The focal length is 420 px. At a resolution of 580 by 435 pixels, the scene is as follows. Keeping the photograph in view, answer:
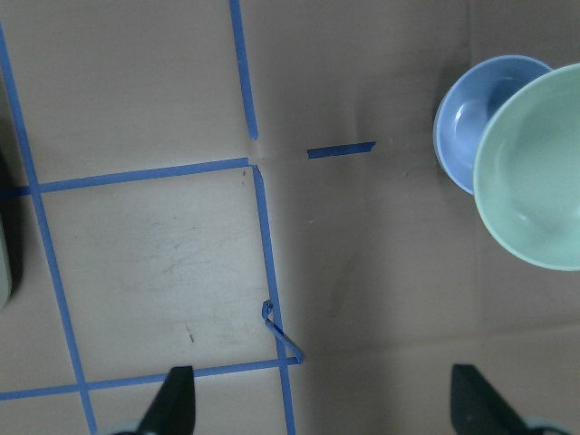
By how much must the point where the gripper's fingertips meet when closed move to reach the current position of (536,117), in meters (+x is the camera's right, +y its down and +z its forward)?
(0.180, -0.137, 0.169)

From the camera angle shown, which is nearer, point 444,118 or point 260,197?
point 444,118

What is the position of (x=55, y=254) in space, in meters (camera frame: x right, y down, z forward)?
(-0.265, 0.042, 0.465)

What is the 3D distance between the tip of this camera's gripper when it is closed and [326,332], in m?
0.343

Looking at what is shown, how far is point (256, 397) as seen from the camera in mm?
507

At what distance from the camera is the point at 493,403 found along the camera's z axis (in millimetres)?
117

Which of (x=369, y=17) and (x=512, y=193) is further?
(x=369, y=17)

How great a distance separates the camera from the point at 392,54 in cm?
43.5

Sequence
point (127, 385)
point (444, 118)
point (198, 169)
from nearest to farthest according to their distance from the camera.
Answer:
1. point (444, 118)
2. point (198, 169)
3. point (127, 385)

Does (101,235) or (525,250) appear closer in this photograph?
(525,250)

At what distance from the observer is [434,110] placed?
44.8cm

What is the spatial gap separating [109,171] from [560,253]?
0.436 metres

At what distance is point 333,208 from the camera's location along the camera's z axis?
0.465 metres

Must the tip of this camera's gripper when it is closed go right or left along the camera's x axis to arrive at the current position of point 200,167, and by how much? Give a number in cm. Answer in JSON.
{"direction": "left", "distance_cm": 11.2}

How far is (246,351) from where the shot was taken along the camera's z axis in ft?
1.623

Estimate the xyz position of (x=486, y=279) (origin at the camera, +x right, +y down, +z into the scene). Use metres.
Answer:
(0.223, 0.073, 0.486)

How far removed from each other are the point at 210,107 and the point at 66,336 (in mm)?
312

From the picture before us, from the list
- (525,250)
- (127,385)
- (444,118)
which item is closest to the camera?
(525,250)

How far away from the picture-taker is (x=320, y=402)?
511 millimetres

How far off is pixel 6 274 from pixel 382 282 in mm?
413

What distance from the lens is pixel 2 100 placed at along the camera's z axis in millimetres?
432

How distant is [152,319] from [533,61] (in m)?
0.475

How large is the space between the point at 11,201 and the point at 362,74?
40.1 centimetres

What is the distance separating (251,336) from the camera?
1.612 feet

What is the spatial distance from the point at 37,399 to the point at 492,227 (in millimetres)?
537

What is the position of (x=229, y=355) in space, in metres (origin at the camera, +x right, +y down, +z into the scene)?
(-0.076, 0.164, 0.495)

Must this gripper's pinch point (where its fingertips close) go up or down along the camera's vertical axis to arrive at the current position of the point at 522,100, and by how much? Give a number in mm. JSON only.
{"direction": "up", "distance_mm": 145}
